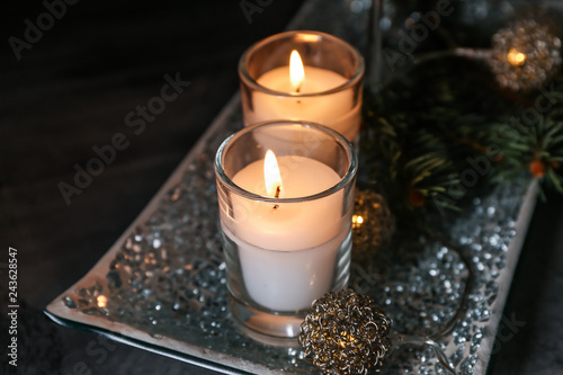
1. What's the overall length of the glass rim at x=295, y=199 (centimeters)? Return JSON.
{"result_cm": 5.3}
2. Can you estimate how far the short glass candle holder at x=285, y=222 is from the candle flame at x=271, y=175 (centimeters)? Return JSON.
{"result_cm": 2.4}
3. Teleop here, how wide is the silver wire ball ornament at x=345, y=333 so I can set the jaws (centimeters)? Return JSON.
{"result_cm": 3.2}
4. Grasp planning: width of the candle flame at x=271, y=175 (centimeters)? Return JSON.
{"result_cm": 0.6}
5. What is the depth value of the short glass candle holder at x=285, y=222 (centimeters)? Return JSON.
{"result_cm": 40.0}
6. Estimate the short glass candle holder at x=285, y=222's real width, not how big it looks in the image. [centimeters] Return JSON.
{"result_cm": 5.1}
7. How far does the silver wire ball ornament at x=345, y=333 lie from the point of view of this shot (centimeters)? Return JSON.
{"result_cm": 40.1}
